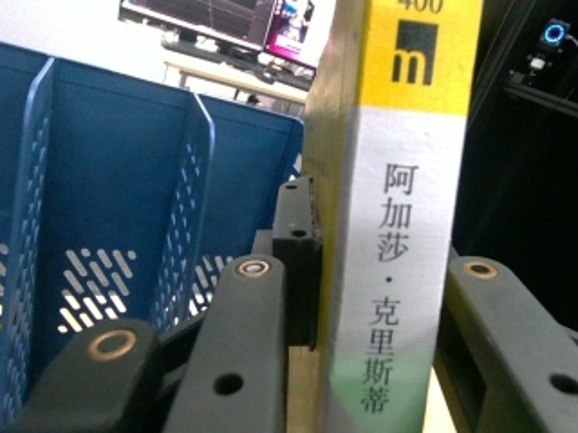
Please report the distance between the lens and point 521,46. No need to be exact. approximately 129 cm
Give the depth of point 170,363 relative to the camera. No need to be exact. approximately 7 cm
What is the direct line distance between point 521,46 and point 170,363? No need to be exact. approximately 159 cm
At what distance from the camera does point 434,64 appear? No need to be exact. approximately 6 cm
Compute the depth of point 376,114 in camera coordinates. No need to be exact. approximately 6 cm
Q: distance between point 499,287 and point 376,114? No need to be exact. approximately 4 cm
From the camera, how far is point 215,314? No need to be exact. approximately 7 cm
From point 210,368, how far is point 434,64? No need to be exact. approximately 6 cm
